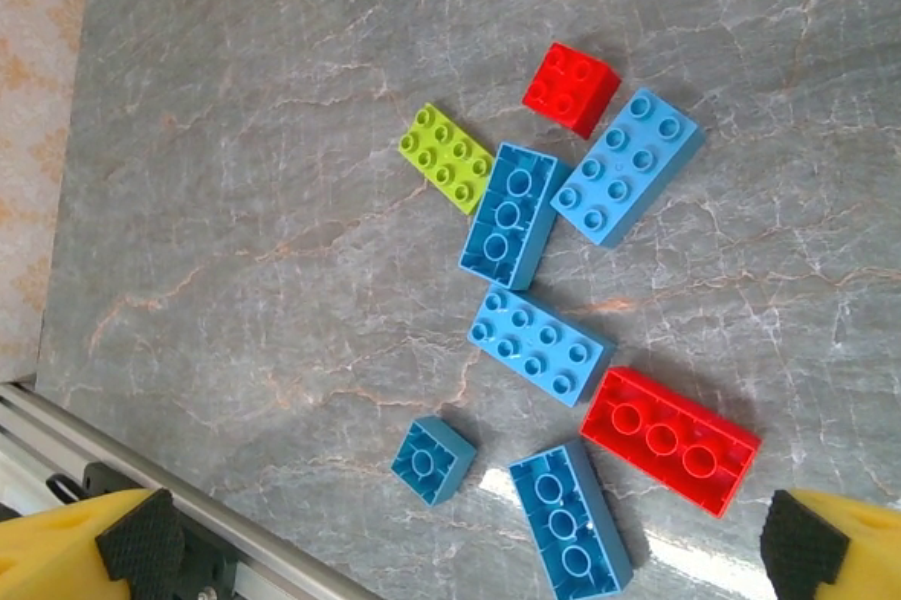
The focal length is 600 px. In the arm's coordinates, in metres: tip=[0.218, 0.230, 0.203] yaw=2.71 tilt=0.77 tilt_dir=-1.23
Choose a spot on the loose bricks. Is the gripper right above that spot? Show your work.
Loose bricks: pixel (541, 344)
Where the gripper would land: (719, 405)
Gap right in the picture ≈ -0.072 m
Gap up in the picture ≈ 0.024 m
Picture right, in the arm's axes = (cos(yaw), sin(yaw)) = (cos(2.71), sin(2.71)) = (-0.908, 0.418)
Picture up, in the arm's axes = (-sin(yaw), cos(yaw)) = (-0.418, -0.908)
Move = gap right × picture right + gap up × picture up = -0.072 × (-0.908, 0.418) + 0.024 × (-0.418, -0.908) = (0.055, -0.052) m
Goal = tip + move = (0.218, 0.230) + (0.055, -0.052) = (0.273, 0.178) m
Length of the move = √(0.055² + (-0.052)²) = 0.076 m
Lined up (within 0.02 m)? 0.076 ≥ 0.02, so no
